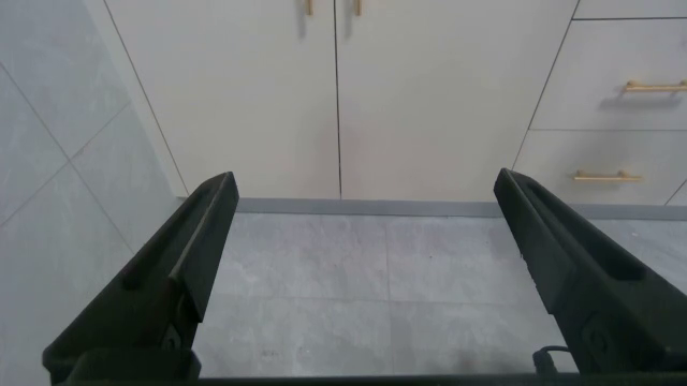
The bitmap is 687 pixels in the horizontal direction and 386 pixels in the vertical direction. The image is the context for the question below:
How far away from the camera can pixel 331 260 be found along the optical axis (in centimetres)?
93.4

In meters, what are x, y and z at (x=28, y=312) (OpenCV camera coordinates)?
(-0.473, 0.175, 0.522)

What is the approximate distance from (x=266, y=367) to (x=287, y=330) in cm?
8.7

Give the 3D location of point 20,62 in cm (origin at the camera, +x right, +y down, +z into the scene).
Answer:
(-47.1, -19.7, 50.8)

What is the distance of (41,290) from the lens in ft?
1.779

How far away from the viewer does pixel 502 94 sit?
714mm

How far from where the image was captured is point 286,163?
0.863 m

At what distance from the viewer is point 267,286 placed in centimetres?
86.9

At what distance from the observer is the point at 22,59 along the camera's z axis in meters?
0.510

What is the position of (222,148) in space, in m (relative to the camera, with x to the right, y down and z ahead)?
(-0.285, -0.116, 0.836)

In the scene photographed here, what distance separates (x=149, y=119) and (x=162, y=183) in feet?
0.576

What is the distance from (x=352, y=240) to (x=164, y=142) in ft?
1.770

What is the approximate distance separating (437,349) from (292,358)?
0.313 meters

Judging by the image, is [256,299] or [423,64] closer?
[423,64]

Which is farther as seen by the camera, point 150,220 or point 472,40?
point 150,220

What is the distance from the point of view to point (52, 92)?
0.559 m

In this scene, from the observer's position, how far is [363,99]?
2.413ft

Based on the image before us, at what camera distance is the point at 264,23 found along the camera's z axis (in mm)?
636

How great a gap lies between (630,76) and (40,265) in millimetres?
1106

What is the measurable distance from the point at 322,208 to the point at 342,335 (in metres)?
0.387

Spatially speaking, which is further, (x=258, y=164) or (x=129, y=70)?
(x=258, y=164)
